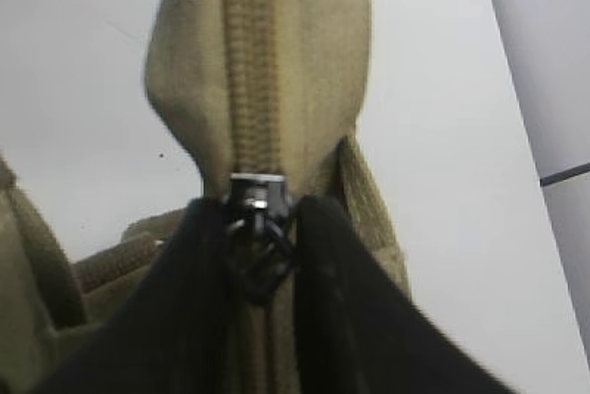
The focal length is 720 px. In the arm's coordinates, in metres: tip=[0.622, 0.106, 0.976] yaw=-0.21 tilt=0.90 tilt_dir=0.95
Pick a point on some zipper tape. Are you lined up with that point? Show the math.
Zipper tape: at (247, 3)
Spot straight below the gripper: (21, 344)
Offset right in the picture ≈ -0.018 m (measured in the arm's xy plane; from this camera angle, the point appears right of the landing spot)
Offset up in the picture ≈ 0.030 m
Picture right, in the arm's axes = (cos(yaw), sin(yaw)) = (cos(-0.21), sin(-0.21)) = (0.978, -0.208)
Picture up, in the arm's axes = (-sin(yaw), cos(yaw)) = (0.208, 0.978)
Move = offset right × picture right + offset up × picture up = -0.018 × (0.978, -0.208) + 0.030 × (0.208, 0.978) = (-0.011, 0.033) m
New position = tip + move = (0.622, 0.106) + (-0.011, 0.033) = (0.611, 0.139) m
Length of the move = √((-0.011)² + 0.033²) = 0.035 m
Lined up (within 0.02 m)? 0.035 ≥ 0.02, so no
